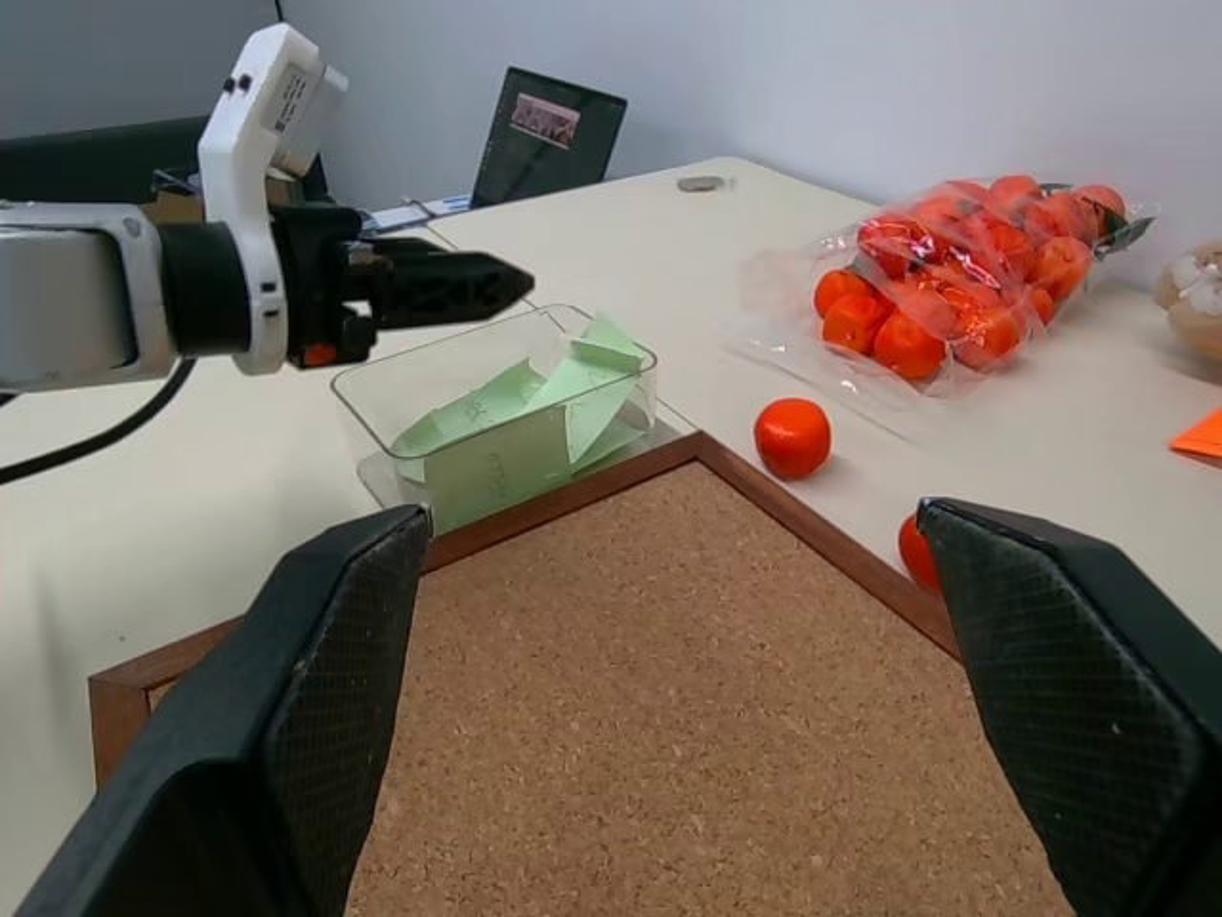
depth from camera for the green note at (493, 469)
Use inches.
Approximately 14.0 inches
